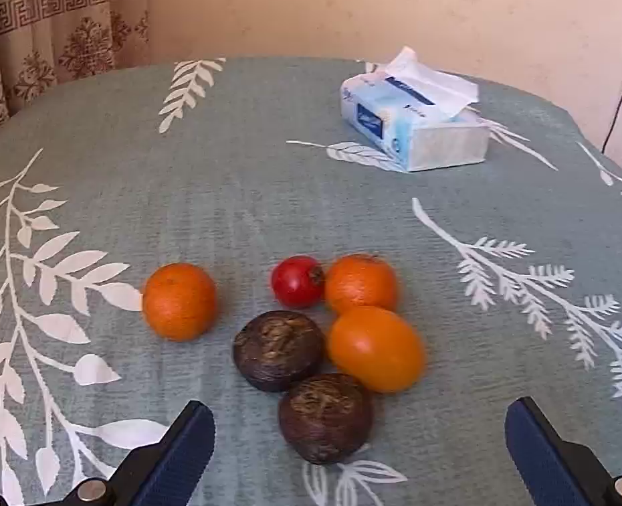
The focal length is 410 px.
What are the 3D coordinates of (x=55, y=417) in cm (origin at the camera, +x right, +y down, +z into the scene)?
(-12.6, 7.5, 16.0)

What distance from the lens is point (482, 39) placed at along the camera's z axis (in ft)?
3.257

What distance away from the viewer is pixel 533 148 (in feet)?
1.308

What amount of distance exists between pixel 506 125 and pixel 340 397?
41.6 centimetres

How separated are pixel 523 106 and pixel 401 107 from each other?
254 millimetres

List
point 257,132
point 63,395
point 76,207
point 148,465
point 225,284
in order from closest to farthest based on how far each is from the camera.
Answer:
1. point 148,465
2. point 63,395
3. point 225,284
4. point 76,207
5. point 257,132

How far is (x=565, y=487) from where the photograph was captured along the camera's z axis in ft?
0.206

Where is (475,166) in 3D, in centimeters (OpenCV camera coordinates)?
(14.7, -8.1, 34.8)

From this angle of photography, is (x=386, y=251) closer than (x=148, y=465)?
No

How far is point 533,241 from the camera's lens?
0.897 ft

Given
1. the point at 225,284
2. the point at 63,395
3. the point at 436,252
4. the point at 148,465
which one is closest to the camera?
the point at 148,465

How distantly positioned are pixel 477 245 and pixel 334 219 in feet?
0.326

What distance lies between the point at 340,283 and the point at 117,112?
0.359 meters

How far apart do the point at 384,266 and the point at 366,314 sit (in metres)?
0.035

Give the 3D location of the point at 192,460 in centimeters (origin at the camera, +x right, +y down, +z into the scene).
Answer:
(-3.2, 5.2, 9.3)

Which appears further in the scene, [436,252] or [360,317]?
[436,252]

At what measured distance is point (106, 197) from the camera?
290 mm

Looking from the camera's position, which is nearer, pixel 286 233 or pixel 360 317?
pixel 360 317

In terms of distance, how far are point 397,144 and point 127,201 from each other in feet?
0.714

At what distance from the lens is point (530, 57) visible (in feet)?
3.334

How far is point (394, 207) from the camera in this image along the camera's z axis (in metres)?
0.290

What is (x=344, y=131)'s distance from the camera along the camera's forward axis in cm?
38.8

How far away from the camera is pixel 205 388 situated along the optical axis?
0.586 feet
